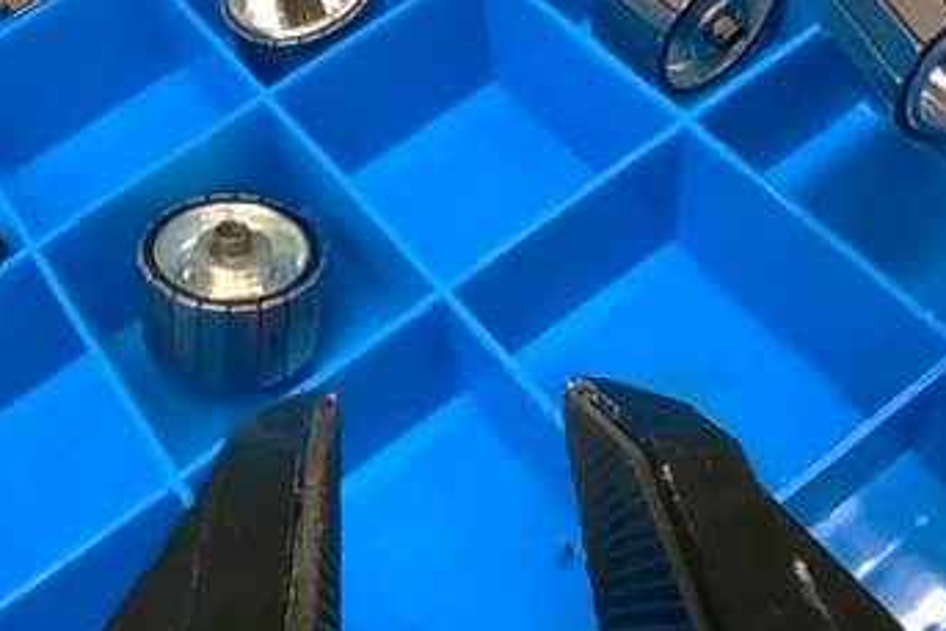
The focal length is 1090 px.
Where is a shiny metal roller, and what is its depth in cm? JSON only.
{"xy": [230, 263], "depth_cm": 19.7}
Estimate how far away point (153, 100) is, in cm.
25.3
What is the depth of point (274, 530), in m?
0.076
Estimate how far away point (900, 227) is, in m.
0.200
